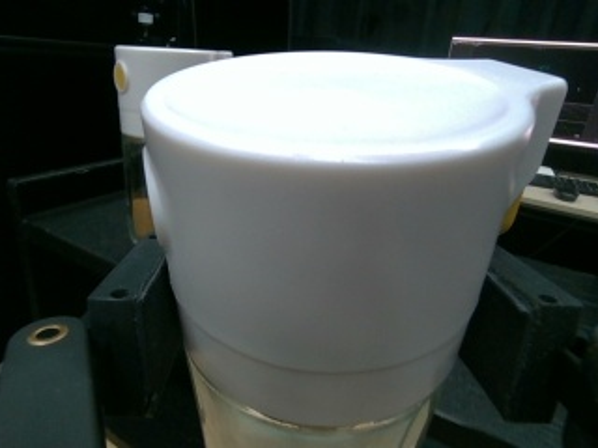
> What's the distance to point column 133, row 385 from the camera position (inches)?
Approximately 2.8 in.
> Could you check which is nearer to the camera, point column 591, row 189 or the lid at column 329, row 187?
Closer: the lid at column 329, row 187
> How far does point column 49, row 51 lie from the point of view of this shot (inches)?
I'd say 37.0 in.
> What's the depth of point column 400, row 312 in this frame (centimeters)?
Estimated at 6.2 cm.
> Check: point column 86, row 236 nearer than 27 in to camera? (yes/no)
yes
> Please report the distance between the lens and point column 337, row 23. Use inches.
104.1 in or so.
